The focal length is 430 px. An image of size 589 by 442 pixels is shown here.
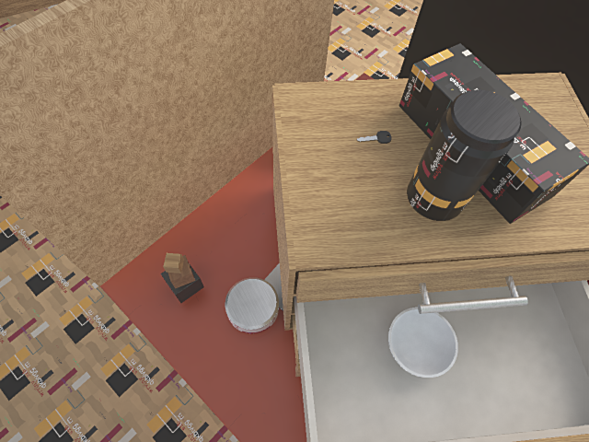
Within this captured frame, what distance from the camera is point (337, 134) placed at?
54.6 centimetres

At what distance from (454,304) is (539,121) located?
0.225 m

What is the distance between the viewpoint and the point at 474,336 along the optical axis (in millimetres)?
598

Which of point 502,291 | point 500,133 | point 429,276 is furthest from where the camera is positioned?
point 502,291

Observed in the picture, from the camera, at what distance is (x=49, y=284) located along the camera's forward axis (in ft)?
5.250

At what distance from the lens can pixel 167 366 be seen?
1476mm

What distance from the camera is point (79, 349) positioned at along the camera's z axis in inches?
58.77

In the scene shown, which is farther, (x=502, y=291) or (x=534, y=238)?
(x=502, y=291)

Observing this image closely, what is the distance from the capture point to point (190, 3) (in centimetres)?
63.3

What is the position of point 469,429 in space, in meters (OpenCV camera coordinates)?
(0.223, 0.265, 0.541)

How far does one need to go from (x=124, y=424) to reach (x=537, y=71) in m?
1.534

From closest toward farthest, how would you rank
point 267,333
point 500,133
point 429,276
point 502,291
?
point 500,133 → point 429,276 → point 502,291 → point 267,333

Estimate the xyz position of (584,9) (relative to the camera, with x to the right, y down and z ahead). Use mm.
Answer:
(534, -389, 784)

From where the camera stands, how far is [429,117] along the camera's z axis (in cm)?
52.9

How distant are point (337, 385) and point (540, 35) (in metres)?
0.802

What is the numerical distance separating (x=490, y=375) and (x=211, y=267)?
457mm

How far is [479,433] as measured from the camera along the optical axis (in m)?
0.540

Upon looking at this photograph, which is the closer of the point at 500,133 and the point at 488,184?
the point at 500,133

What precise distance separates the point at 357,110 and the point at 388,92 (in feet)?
0.185

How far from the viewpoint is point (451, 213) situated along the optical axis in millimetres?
469

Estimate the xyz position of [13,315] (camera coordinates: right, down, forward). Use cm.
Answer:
(-101.7, 34.1, 154.0)

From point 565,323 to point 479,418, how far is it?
0.195 meters
